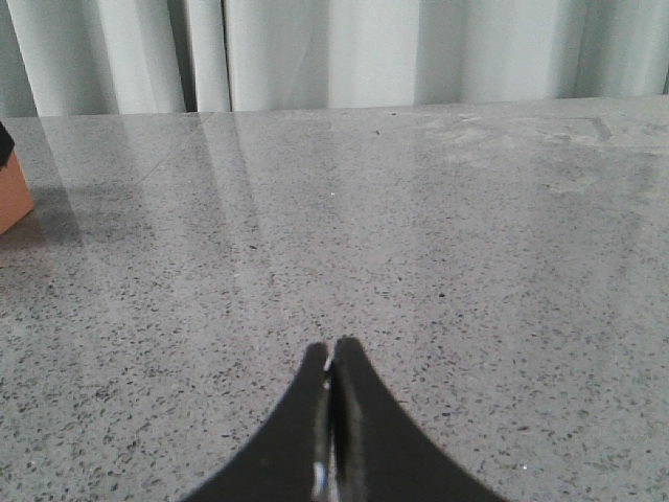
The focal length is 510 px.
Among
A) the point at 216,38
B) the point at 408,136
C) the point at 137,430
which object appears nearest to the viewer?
the point at 137,430

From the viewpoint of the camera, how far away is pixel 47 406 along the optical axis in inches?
8.62

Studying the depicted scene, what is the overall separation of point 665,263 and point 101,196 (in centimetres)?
40.2

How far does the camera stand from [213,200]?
408 mm

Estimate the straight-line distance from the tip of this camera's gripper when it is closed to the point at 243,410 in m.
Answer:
0.109

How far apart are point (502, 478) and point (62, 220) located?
346 mm

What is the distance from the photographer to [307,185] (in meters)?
0.425

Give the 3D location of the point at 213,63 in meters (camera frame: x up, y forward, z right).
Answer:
(0.213, 0.628, -0.142)

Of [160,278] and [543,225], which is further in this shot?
[543,225]

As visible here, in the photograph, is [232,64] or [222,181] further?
[232,64]

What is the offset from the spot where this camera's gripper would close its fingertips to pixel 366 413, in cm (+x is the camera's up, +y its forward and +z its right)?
(0.4, -3.5, 0.3)

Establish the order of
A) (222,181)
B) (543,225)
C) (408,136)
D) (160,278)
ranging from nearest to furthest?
(160,278), (543,225), (222,181), (408,136)

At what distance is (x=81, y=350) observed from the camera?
0.821 feet

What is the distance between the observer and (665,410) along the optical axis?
0.657 feet

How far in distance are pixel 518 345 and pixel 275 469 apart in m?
0.195

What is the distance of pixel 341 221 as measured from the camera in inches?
14.25

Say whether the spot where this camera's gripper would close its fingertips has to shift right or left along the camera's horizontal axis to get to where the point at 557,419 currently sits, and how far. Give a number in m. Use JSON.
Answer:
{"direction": "right", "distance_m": 0.084}

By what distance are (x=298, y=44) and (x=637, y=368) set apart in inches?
20.85

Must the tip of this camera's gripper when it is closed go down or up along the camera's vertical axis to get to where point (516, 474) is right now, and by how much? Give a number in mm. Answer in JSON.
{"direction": "down", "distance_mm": 49}

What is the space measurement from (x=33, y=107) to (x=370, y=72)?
45.3 centimetres

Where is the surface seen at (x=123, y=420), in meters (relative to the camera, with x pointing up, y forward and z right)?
(-0.073, 0.209, -0.083)

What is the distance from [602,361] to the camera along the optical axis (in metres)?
0.226

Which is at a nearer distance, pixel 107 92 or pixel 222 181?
pixel 222 181

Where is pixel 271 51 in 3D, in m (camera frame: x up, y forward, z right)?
(0.227, 0.627, -0.073)

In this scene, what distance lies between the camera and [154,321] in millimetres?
268

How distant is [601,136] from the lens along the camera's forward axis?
495 millimetres

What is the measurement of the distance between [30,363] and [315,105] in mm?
499
